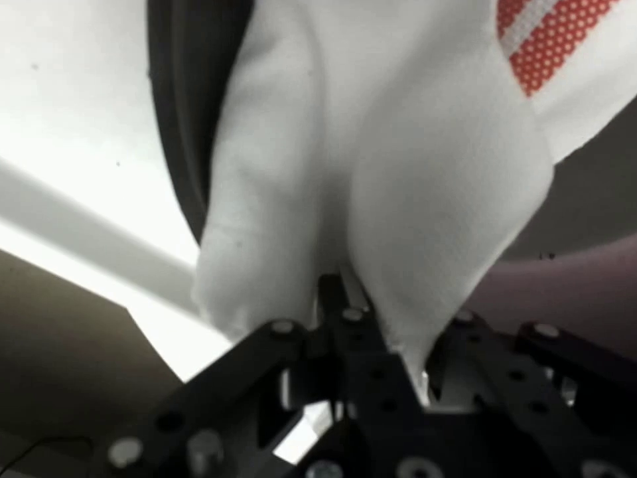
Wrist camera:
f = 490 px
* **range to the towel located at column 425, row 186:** 13 cm.
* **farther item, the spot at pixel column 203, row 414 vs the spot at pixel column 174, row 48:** The spot at pixel column 174, row 48.
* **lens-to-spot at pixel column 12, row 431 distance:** 164 cm.
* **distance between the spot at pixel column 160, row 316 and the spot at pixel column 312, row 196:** 12 cm.
